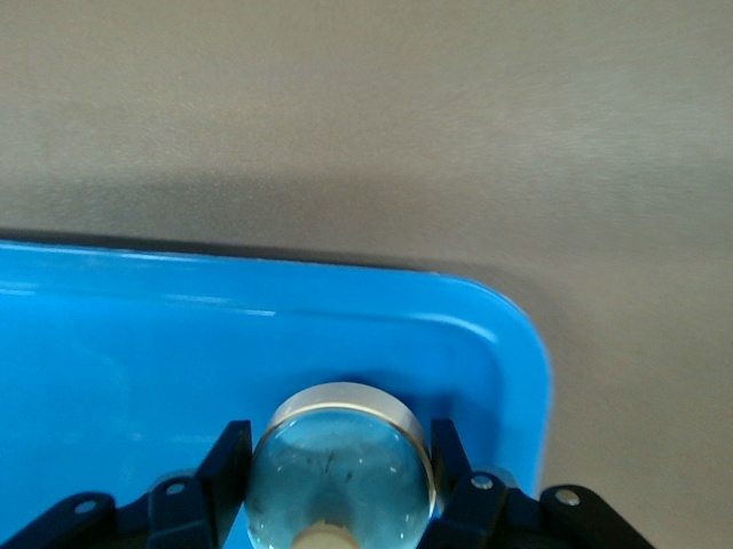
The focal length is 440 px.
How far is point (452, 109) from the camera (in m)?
0.148
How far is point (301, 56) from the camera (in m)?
0.147
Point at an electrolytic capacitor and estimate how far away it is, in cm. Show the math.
Location: (340, 463)
Edges: (251, 465), (431, 465)
Span in pixels = 431 - 251 = 180 px
True span ~ 5.6 cm
Depth = focal length * true span / span in pixels = 440 * 5.6 / 180 = 13.7 cm
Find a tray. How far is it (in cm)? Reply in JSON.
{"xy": [139, 355], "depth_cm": 16.9}
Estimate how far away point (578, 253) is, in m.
0.156
